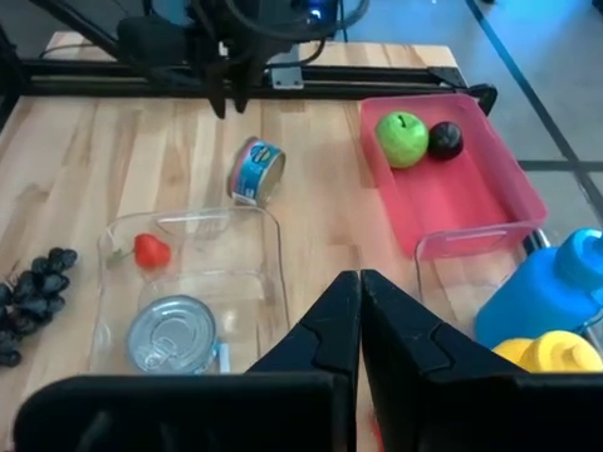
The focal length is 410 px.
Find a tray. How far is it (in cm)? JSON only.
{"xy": [462, 199], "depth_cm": 60.1}
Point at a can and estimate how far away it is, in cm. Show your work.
Position in the image: (259, 165)
Endpoints: (245, 204), (266, 144)
Size in pixels = √((266 − 245)² + (204 − 144)²) = 64 px
Actual size ≈ 8.0 cm
Distance = focal length × actual size ÷ size in pixels = 410 × 8.0 ÷ 64 = 51.2 cm
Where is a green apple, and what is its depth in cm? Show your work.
Position in the image: (401, 131)
Endpoints: (392, 113), (416, 162)
Size in pixels = √((416 − 392)² + (162 − 113)²) = 55 px
Actual size ≈ 7.7 cm
Distance = focal length × actual size ÷ size in pixels = 410 × 7.7 ÷ 55 = 57.4 cm
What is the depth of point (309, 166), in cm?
61.1
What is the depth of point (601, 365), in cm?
26.4
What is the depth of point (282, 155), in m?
0.525
